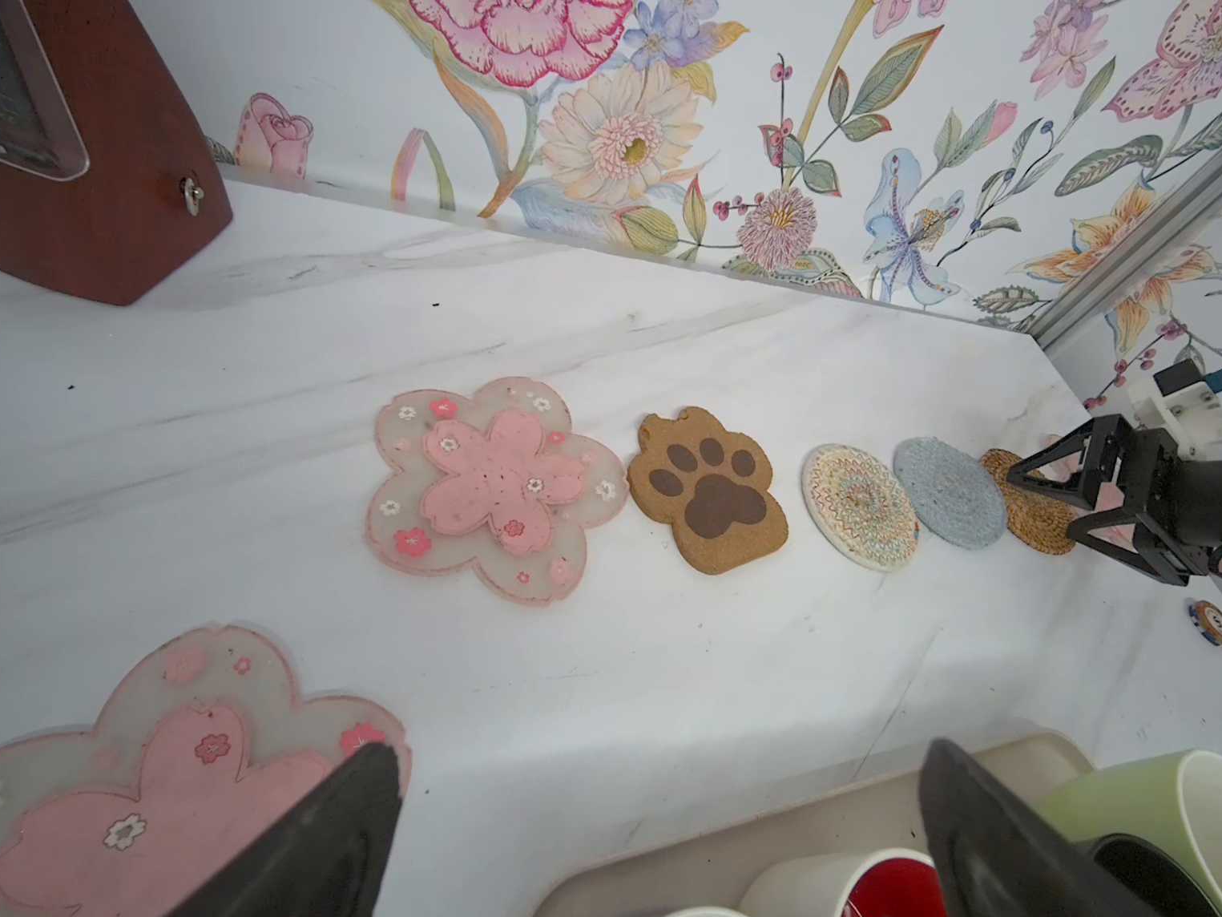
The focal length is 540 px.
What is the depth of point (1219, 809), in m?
0.272
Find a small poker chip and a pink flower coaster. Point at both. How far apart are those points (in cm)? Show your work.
Small poker chip: pixel (1209, 619), depth ≈ 51.3 cm
Pink flower coaster: pixel (499, 486), depth ≈ 32.6 cm
Difference in the image plane ≈ 63.3 cm
Depth difference = 51.3 - 32.6 = 18.7 cm
Straight-line distance = √(difference in the image plane² + depth difference²) = √(63.3² + 18.7²) = 66.0 cm
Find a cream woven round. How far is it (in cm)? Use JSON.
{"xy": [857, 498], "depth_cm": 42.8}
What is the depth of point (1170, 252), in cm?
65.9
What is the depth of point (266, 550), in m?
0.264
